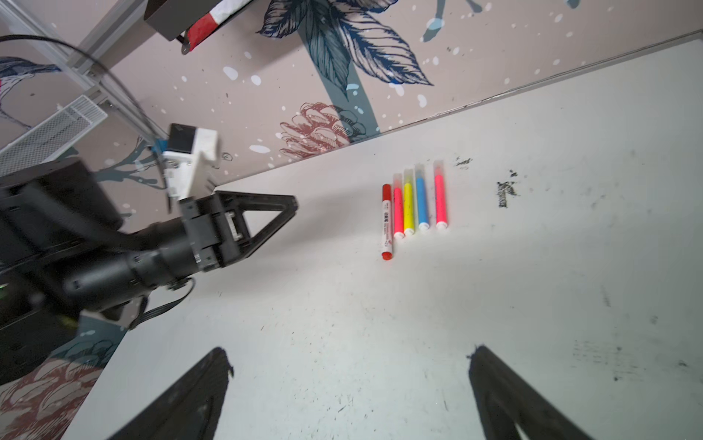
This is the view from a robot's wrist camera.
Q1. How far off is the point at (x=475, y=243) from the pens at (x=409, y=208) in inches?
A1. Around 4.4 inches.

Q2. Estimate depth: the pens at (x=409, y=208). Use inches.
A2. The depth is 16.2 inches.

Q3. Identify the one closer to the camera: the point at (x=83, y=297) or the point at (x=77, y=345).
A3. That's the point at (x=83, y=297).

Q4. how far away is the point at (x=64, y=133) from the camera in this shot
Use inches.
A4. I'd estimate 20.3 inches.

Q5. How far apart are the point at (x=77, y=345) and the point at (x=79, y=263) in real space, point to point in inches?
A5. approx 22.9 inches

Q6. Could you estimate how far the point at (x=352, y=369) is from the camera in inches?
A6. Roughly 12.6 inches.

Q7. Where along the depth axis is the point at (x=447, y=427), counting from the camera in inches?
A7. It's 9.9 inches away.

